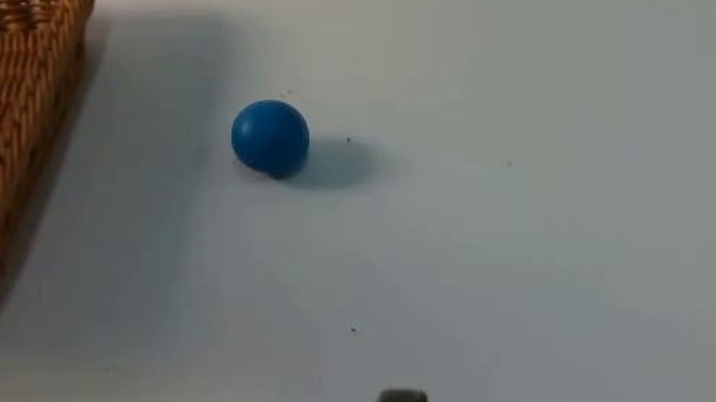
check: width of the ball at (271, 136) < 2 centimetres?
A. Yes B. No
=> B
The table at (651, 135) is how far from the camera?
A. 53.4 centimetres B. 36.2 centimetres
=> A
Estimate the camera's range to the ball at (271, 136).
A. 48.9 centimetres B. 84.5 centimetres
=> A
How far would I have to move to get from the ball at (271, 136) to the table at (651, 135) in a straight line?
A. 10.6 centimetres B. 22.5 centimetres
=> B
